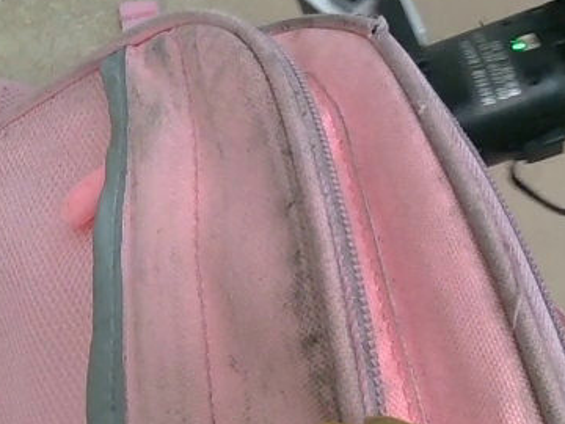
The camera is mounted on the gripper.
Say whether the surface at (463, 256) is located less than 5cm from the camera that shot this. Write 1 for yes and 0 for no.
0
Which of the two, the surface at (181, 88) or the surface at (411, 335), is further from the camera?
The surface at (181, 88).
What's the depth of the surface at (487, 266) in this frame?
Approximately 12.0cm.
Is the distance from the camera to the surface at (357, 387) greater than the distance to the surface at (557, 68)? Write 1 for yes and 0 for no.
0
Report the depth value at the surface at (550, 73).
Approximately 21.6cm.
